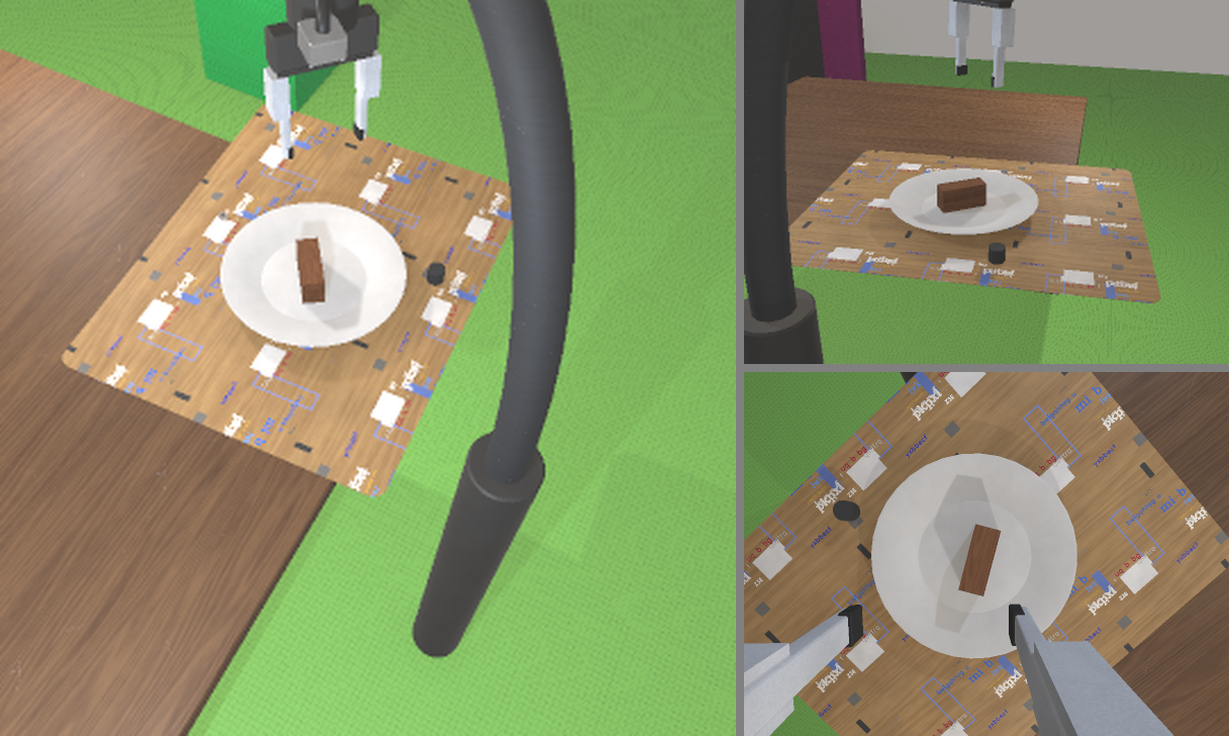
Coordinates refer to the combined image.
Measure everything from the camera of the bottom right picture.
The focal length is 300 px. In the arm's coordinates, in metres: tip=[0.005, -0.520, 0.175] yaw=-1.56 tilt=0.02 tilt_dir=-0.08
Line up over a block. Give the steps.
Block: at (979, 560)
Spot straight below the gripper: (959, 566)
Offset right in the image ≈ 0.025 m
Offset up in the image ≈ 0.012 m
Image right, in the arm's axes = (cos(yaw), sin(yaw)) = (cos(-1.56), sin(-1.56)) = (0.011, -1.000)
Image up, in the arm's axes = (-sin(yaw), cos(yaw)) = (1.000, 0.011)
Move = offset right * image right + offset up * image up = 0.025 * (0.011, -1.000) + 0.012 * (1.000, 0.011) = (0.012, -0.025) m
Goal = tip + move = (0.005, -0.520) + (0.012, -0.025) = (0.017, -0.545) m
Length of the move = sqrt(0.012^2 + (-0.025)^2) = 0.028 m
Lined up before the move (within 0.02 m)? 0.028 >= 0.02, so no
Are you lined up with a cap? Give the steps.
Cap: at (846, 511)
Spot straight below the gripper: (959, 566)
Offset right in the image ≈ -0.127 m
Offset up in the image ≈ 0.067 m
Image right, in the arm's axes = (cos(yaw), sin(yaw)) = (cos(-1.56), sin(-1.56)) = (0.011, -1.000)
Image up, in the arm's axes = (-sin(yaw), cos(yaw)) = (1.000, 0.011)
Move = offset right * image right + offset up * image up = -0.127 * (0.011, -1.000) + 0.067 * (1.000, 0.011) = (0.066, 0.128) m
Goal = tip + move = (0.005, -0.520) + (0.066, 0.128) = (0.071, -0.392) m
Length of the move = sqrt(0.066^2 + 0.128^2) = 0.144 m
Lined up (within 0.02 m)? 0.144 >= 0.02, so no
